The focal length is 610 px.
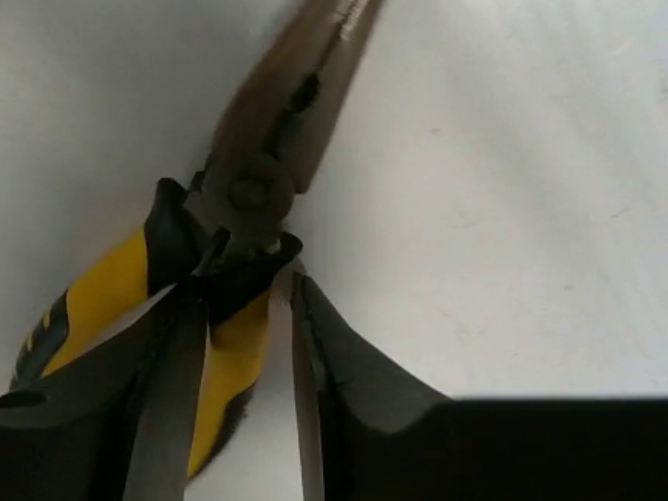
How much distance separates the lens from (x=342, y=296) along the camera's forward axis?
148 mm

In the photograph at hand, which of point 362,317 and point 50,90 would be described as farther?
point 362,317

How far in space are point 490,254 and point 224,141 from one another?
2.65 inches

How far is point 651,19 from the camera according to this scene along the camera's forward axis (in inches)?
4.62

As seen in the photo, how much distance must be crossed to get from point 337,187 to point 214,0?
0.151ft

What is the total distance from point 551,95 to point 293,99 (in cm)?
5.3

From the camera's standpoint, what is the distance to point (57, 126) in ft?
0.393

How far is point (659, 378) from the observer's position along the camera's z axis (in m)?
0.168

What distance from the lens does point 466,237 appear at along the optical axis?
0.141 metres

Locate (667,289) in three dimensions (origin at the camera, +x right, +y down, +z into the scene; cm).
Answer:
(7.9, 0.9, 15.3)

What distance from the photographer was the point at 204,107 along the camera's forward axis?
120 mm

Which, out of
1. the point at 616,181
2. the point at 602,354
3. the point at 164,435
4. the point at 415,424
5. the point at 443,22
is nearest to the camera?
the point at 415,424

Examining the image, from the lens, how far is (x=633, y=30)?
0.388ft

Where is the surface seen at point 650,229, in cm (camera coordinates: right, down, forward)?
(7.1, -0.5, 14.3)

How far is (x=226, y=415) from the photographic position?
0.481 feet

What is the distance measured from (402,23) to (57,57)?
67 millimetres

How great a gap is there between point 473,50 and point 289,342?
0.267 feet

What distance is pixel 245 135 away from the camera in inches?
4.44

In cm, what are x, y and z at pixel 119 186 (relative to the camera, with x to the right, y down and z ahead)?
(-4.7, -1.4, 12.8)

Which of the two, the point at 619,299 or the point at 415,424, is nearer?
the point at 415,424

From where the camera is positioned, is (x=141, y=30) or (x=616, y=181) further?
(x=616, y=181)

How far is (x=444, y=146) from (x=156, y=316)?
6.8cm

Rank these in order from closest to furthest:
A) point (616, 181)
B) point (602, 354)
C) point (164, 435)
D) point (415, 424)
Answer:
point (415, 424) < point (164, 435) < point (616, 181) < point (602, 354)
